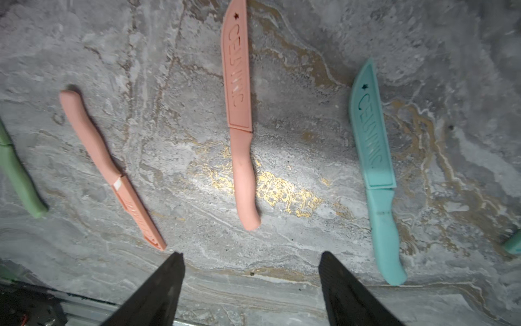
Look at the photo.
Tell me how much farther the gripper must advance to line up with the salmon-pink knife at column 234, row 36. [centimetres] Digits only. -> 8.6
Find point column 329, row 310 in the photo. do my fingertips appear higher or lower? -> higher
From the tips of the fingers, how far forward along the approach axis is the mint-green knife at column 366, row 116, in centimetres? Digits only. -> 6.3
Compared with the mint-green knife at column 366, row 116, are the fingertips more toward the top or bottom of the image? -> bottom
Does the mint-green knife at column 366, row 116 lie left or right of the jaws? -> right
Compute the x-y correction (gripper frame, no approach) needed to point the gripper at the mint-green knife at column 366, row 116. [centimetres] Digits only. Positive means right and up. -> (7.8, 5.7)
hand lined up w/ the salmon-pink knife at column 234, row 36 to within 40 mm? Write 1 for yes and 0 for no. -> 0
